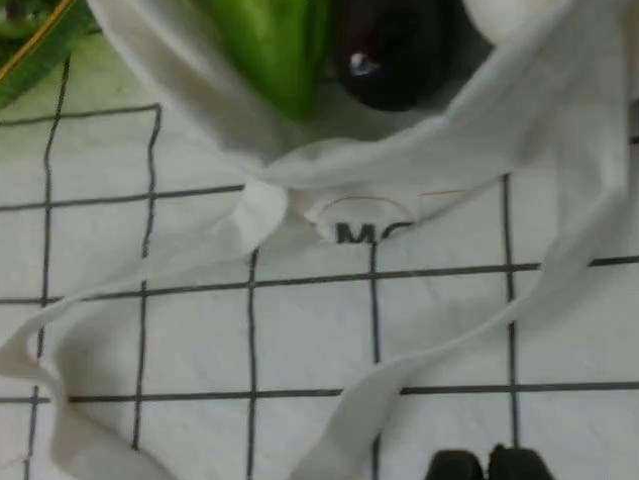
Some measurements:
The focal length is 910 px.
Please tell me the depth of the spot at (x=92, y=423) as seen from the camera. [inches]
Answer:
13.4 inches
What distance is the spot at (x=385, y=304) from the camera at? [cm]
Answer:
31.0 centimetres
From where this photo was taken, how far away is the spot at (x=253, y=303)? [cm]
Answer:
33.1 centimetres
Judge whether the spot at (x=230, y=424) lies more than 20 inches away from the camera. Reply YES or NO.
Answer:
NO
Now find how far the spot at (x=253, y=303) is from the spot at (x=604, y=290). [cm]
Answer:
12.4 centimetres
